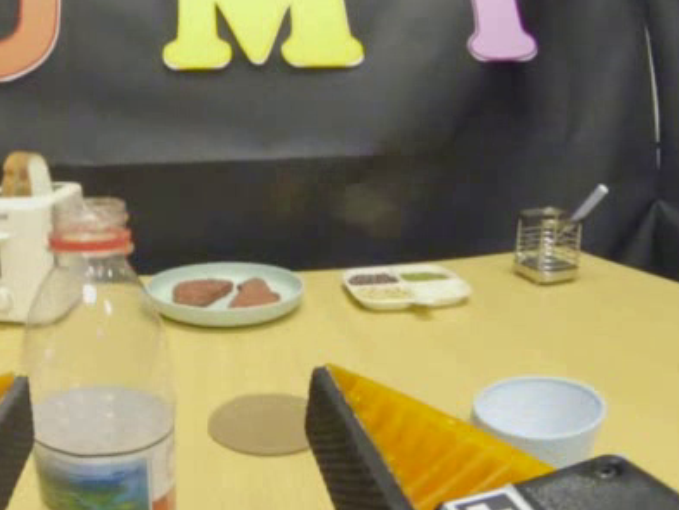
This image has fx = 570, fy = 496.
What's the as-the-crow-flies distance from the small divided tray at (406,286) to the plate at (225,293), in cm? Answer: 23.7
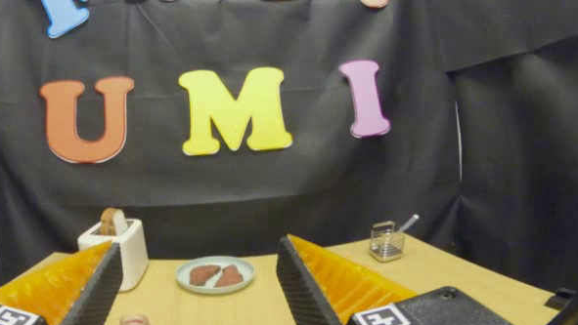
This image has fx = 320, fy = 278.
What's the as-the-crow-flies distance from the plate at (215,274) to the white toaster at (134,254), in cm? Answer: 21.5
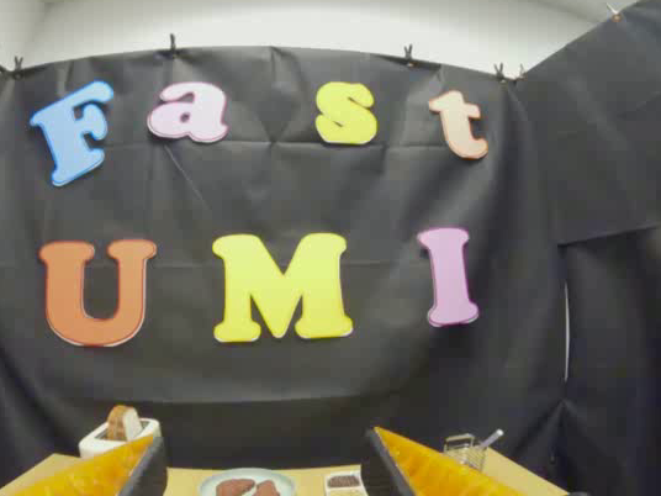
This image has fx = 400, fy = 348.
What's the as-the-crow-flies distance from the point at (426,462) to the point at (296,311), in cm? Answer: 88.0
